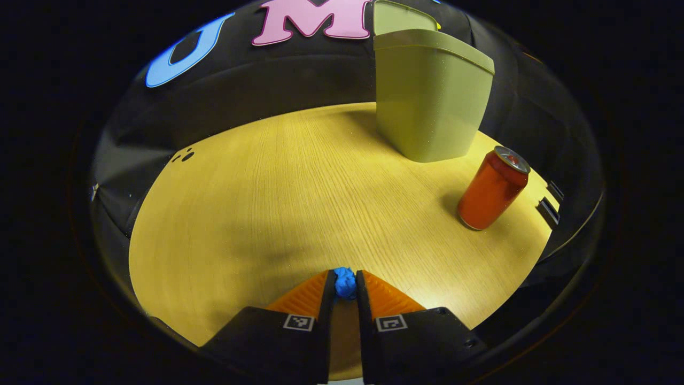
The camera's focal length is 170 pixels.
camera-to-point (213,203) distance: 230 mm
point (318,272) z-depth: 158 mm
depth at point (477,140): 383 mm
